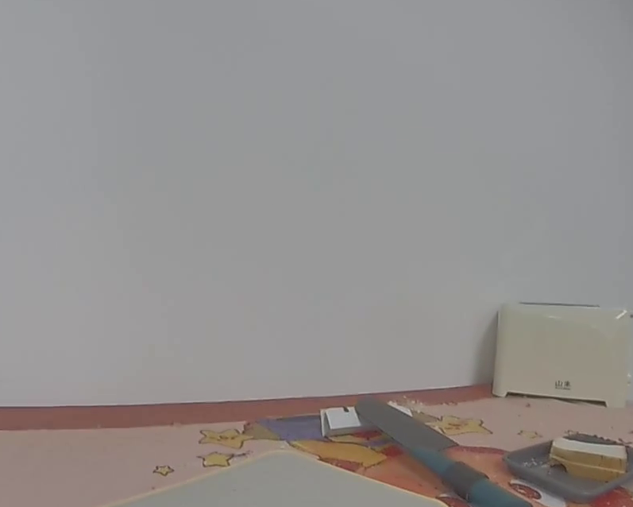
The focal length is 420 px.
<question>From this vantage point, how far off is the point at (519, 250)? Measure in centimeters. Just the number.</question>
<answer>59.5</answer>
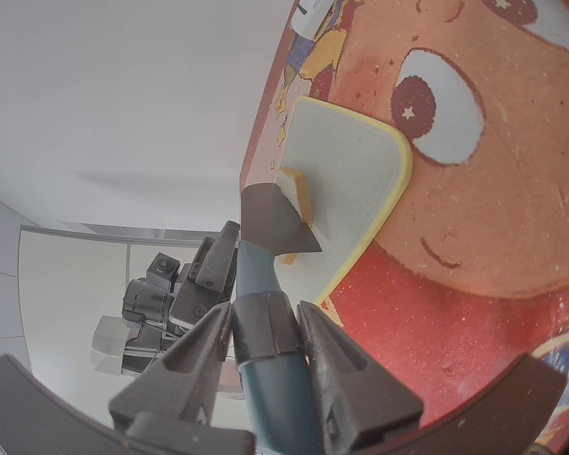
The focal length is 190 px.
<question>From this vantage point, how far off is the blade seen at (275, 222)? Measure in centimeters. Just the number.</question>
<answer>16.3</answer>
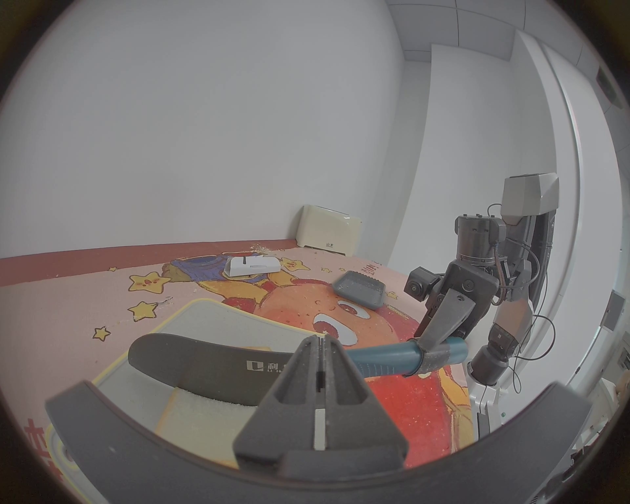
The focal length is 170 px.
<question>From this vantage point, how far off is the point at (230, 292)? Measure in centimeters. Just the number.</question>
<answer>24.0</answer>
